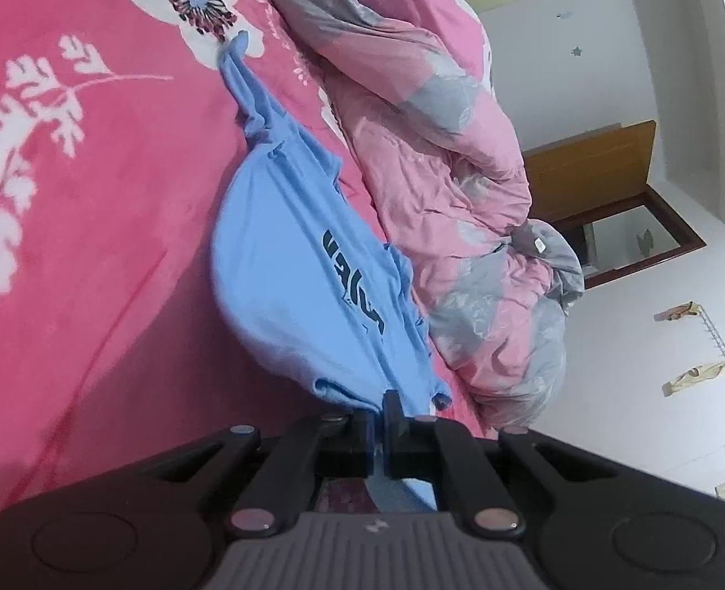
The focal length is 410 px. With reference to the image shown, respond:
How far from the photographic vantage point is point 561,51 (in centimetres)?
212.0

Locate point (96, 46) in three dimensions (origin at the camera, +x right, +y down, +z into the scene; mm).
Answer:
(-186, -174, 205)

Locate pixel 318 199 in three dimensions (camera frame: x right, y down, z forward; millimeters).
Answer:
(-53, -114, 488)

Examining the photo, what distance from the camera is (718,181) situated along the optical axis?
2.15m

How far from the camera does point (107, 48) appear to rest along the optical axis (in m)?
0.21

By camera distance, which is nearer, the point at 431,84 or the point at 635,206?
the point at 431,84

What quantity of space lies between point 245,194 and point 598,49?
9.351ft

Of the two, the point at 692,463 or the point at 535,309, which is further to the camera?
the point at 692,463

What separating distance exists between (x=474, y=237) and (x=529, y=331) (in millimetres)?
281

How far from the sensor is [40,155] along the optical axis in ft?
0.51

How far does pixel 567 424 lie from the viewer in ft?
5.62

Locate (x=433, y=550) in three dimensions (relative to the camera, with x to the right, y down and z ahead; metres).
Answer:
(0.010, 0.038, 0.053)

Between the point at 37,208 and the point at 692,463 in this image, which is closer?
the point at 37,208

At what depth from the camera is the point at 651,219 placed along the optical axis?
2594mm

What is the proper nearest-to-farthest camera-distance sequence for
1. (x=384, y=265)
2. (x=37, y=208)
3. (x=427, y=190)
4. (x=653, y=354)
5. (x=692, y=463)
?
(x=37, y=208) → (x=384, y=265) → (x=427, y=190) → (x=692, y=463) → (x=653, y=354)

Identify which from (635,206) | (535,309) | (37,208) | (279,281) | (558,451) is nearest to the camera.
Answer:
(558,451)

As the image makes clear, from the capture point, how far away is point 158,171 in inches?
9.72

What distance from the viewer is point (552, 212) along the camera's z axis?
2765 millimetres

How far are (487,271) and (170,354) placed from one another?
0.79 meters

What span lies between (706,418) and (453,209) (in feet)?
5.35

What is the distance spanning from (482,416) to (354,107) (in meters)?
0.82

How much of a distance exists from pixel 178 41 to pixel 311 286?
28.3cm

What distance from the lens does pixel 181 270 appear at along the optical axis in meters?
0.24
